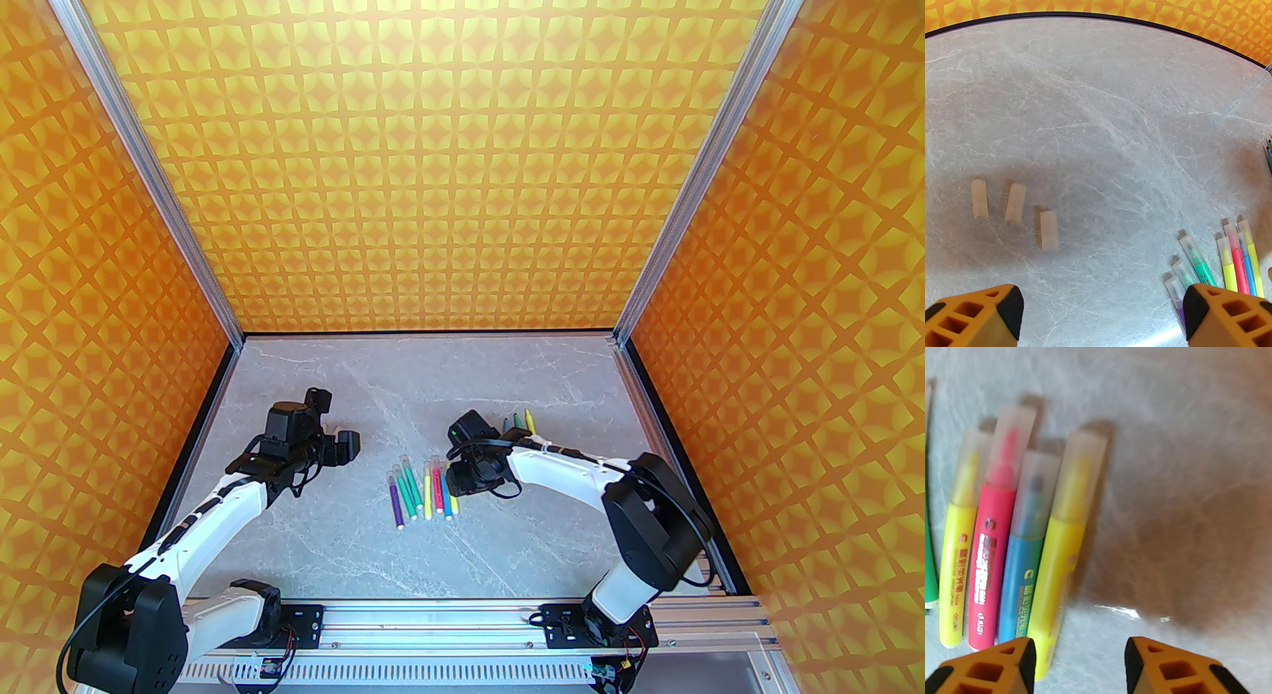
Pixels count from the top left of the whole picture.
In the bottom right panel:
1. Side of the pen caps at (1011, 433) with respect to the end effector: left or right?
left
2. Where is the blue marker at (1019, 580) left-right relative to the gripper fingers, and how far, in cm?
left 2.6 cm
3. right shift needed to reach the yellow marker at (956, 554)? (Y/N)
N
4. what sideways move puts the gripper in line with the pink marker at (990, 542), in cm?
left 3.9 cm
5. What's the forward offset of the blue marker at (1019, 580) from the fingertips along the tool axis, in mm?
26 mm
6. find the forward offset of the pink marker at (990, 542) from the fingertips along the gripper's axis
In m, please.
0.033 m
